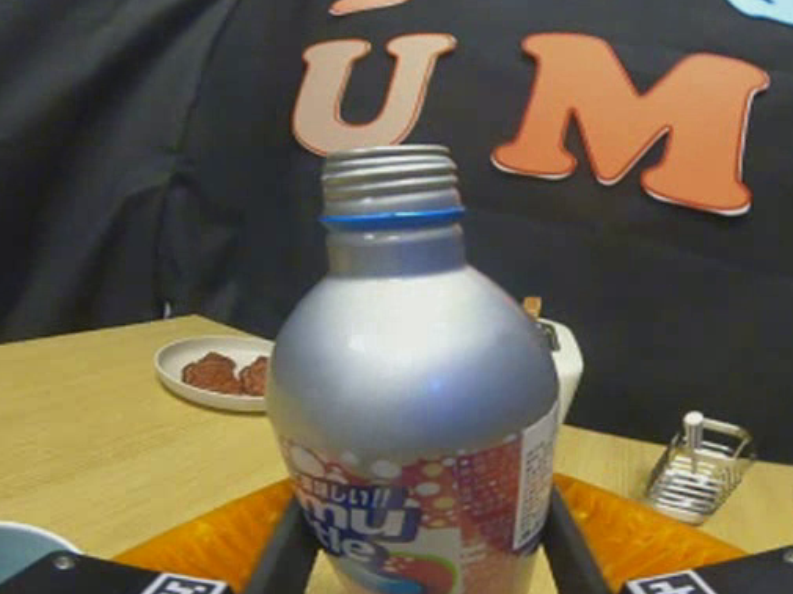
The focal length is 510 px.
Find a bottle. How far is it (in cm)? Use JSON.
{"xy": [412, 373], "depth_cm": 9.4}
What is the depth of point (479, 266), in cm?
75.1
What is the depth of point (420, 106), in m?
0.753
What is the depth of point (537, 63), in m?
0.667
